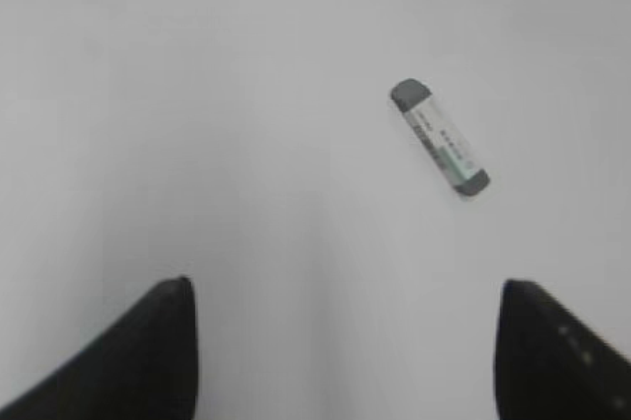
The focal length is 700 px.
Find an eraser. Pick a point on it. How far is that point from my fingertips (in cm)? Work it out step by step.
Where the fingertips would meet: at (347, 350), depth ~ 12.0 cm
Eraser: at (442, 140), depth ~ 34.0 cm
Ahead = object depth - fingertip depth = 34.0 - 12.0 = 22.0 cm
Right of the fingertips ~ 5.1 cm
Down from the fingertips ~ -3.7 cm
Distance = sqrt(ahead**2 + right**2 + down**2) = sqrt(22.0**2 + 5.1**2 + (-3.7)**2) = 22.9 cm
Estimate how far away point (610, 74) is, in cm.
38.7
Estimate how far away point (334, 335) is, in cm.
31.6
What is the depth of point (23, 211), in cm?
28.6
